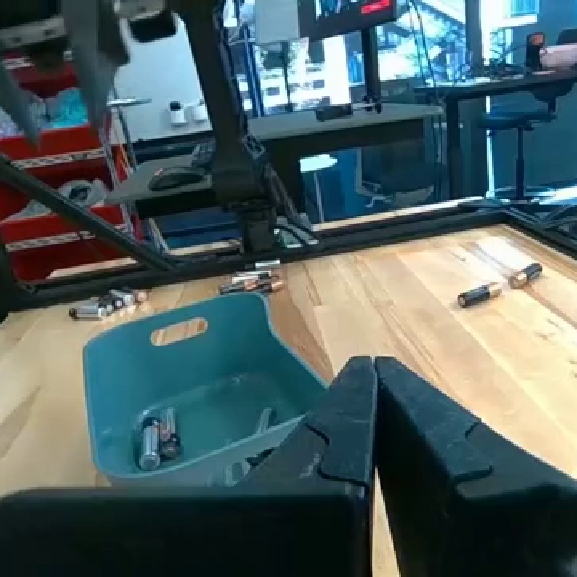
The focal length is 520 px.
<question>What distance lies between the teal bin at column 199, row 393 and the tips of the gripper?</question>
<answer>0.351 meters.</answer>
